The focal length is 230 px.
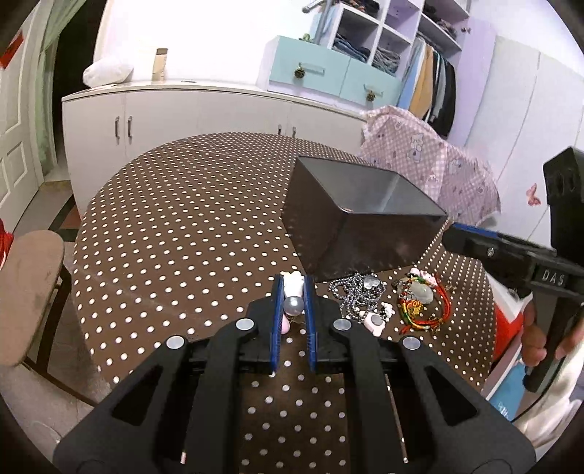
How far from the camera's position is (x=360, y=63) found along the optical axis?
901 millimetres

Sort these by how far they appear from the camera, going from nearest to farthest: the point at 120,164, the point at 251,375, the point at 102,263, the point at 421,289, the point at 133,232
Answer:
1. the point at 251,375
2. the point at 102,263
3. the point at 133,232
4. the point at 421,289
5. the point at 120,164

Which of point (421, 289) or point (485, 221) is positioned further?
point (485, 221)

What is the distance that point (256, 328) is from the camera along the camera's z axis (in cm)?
7.7

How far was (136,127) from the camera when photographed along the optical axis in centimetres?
73.3

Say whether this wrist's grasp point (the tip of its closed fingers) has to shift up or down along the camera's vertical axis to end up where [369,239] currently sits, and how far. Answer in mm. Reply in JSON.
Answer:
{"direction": "up", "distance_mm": 24}

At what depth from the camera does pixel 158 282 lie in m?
0.134

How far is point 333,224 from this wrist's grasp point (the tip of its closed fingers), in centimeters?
4.6

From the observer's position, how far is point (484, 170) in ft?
2.710

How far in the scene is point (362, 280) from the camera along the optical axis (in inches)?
7.02

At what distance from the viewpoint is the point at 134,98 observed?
0.656 metres

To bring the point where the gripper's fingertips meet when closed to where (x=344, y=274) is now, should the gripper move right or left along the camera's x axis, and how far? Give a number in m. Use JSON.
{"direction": "right", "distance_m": 0.042}

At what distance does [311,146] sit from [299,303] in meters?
0.432

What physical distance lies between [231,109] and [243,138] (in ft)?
1.783

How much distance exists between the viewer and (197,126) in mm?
835

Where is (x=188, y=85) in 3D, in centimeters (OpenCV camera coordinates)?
(-42.7, -57.2, 71.6)

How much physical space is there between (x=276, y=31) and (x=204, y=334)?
148.5 cm

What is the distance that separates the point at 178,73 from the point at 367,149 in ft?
3.867

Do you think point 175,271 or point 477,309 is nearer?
point 175,271

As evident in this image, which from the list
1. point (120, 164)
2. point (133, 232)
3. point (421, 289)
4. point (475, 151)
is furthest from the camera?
point (475, 151)

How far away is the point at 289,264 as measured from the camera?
0.603ft

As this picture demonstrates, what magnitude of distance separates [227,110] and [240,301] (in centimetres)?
90.6

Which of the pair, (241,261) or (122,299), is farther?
(241,261)

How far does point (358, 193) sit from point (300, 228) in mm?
57

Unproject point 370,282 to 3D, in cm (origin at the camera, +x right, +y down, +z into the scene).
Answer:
(6.4, 4.7, 17.6)

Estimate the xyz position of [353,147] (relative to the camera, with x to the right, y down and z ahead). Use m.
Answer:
(0.315, -0.409, 1.105)

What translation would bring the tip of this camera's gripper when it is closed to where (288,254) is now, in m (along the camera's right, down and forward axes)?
(-0.004, -0.010, 0.062)
